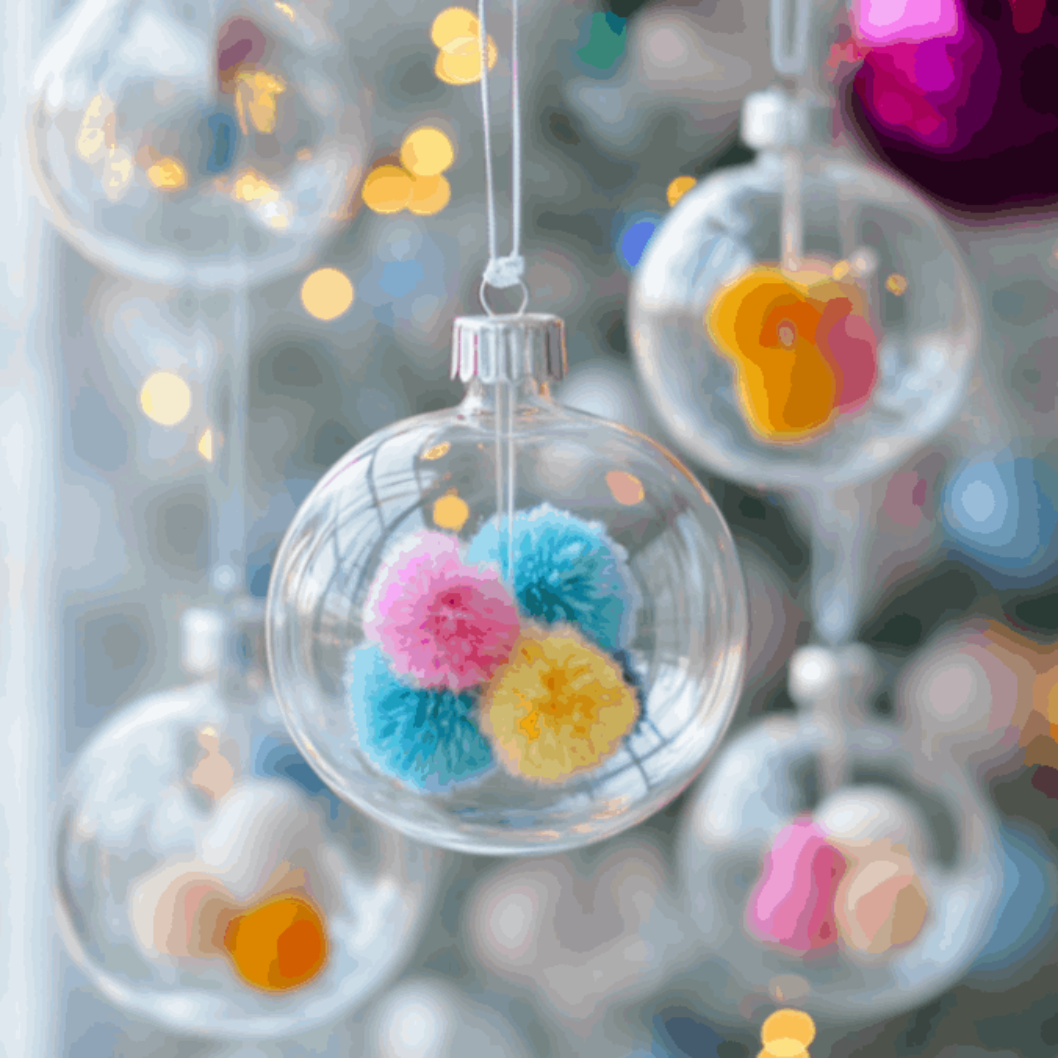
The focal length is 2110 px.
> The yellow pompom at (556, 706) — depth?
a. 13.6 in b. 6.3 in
a
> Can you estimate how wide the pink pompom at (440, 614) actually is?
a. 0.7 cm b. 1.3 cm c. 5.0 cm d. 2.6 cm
d
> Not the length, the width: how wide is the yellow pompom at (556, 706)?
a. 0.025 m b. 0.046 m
a
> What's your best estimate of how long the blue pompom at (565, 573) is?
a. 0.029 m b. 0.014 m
a
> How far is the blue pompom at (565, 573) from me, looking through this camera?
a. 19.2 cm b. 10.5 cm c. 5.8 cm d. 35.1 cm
d
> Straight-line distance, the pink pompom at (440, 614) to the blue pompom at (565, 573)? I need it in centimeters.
2.3 cm.
